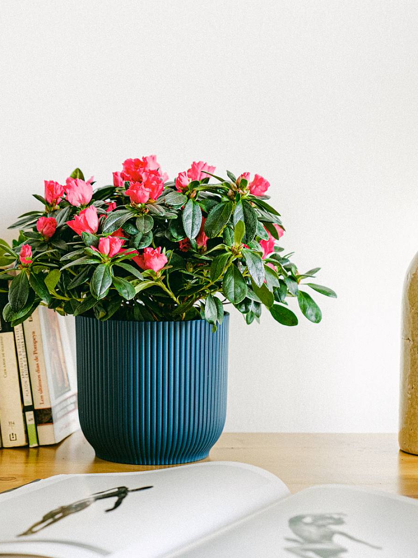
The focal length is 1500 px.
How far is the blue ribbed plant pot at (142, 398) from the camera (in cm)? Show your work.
Endpoints: (77, 390), (227, 390)
Physical size: about 14.4 cm
Apparent size = 227 - 77 = 150 px
Distance from the camera = focal length * physical size / apparent size = 1500 * 14.4 / 150 = 144.0 cm
